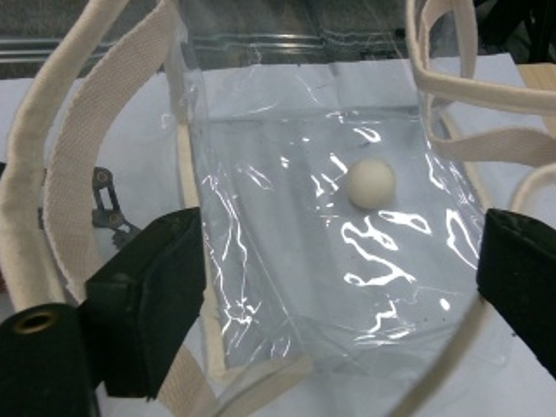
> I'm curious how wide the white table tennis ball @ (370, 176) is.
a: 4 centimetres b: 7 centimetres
a
